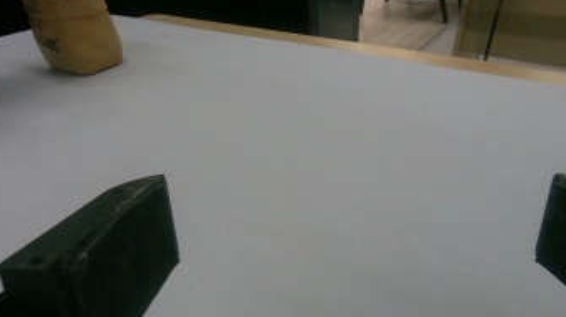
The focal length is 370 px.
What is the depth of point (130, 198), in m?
0.073
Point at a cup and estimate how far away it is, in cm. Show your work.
Location: (69, 32)
Edge pixels: (37, 42), (107, 15)
Apparent size = √((107 − 37)² + (42 − 15)²) = 75 px
Actual size ≈ 7.7 cm
Depth = focal length × actual size / apparent size = 370 × 7.7 / 75 = 38.0 cm
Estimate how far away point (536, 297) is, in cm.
16.8
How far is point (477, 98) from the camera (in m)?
0.337
